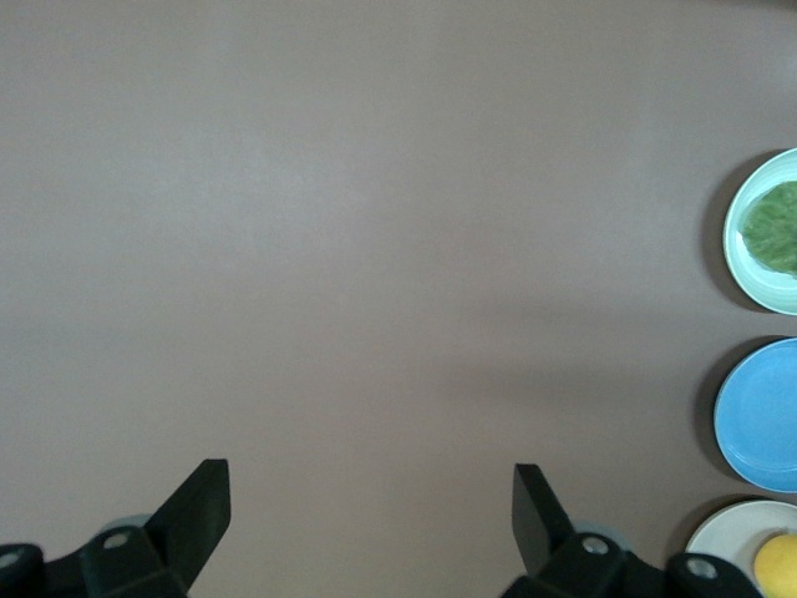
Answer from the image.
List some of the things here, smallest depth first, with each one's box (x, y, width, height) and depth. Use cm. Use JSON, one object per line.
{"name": "white plate", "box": [724, 148, 73, 167], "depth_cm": 58.5}
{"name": "blue plate", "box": [715, 338, 82, 154], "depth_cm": 60.3}
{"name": "white plate", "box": [686, 500, 111, 86], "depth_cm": 62.2}

